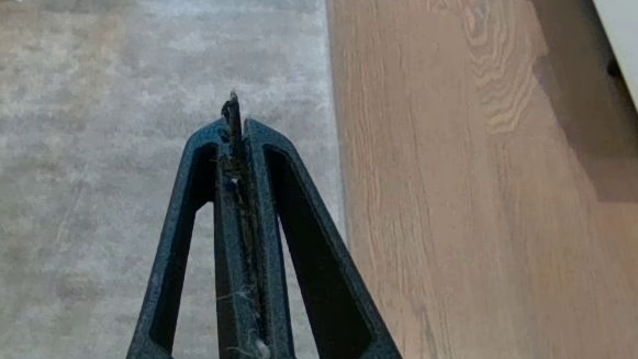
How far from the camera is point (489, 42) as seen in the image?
4.850 ft

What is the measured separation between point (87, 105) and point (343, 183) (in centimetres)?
48.8

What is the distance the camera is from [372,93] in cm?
136.4

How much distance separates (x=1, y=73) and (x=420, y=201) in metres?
0.810

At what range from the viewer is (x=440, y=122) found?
134.7 centimetres

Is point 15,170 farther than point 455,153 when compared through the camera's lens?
No

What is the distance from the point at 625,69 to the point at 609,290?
380 millimetres

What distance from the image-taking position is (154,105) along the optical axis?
50.43 inches

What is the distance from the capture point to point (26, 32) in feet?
4.409

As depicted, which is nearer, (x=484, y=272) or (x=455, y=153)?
(x=484, y=272)

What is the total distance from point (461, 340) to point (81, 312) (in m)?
0.577

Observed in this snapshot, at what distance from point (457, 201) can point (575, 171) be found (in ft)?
0.731

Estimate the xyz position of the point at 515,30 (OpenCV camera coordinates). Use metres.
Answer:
(0.377, -0.296, 1.507)

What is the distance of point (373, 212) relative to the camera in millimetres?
1221

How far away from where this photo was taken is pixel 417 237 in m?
1.205

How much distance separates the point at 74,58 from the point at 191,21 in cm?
25.1

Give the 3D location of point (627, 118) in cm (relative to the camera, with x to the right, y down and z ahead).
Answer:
(54.3, -11.0, 140.8)

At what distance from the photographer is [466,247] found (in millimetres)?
1207

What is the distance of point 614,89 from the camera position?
144.5 centimetres

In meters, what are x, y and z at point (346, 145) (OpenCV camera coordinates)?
(0.041, -0.059, 1.288)
